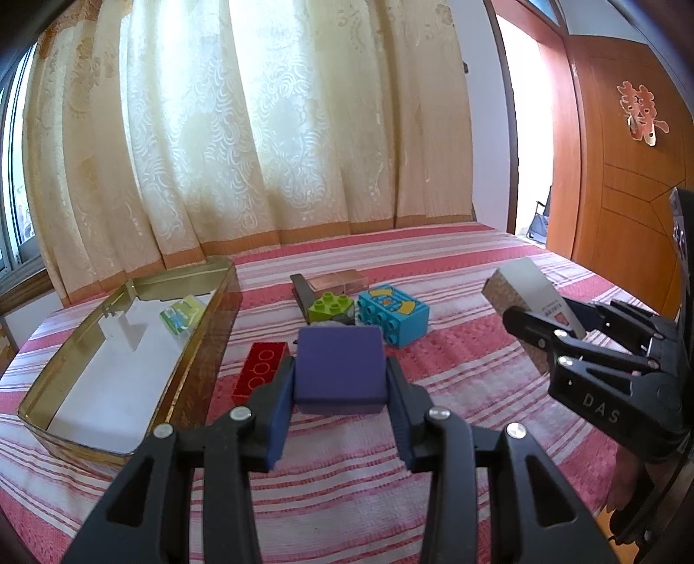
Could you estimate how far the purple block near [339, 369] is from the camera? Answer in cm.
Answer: 10.7 centimetres.
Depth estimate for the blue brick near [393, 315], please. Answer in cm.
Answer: 22.7 centimetres.
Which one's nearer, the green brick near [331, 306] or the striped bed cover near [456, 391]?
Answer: The striped bed cover.
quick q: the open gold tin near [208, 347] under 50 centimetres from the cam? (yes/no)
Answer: Yes.
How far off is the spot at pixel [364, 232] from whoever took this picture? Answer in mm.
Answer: 577 millimetres.
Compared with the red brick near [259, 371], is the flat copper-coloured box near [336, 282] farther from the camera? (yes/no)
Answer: Yes.
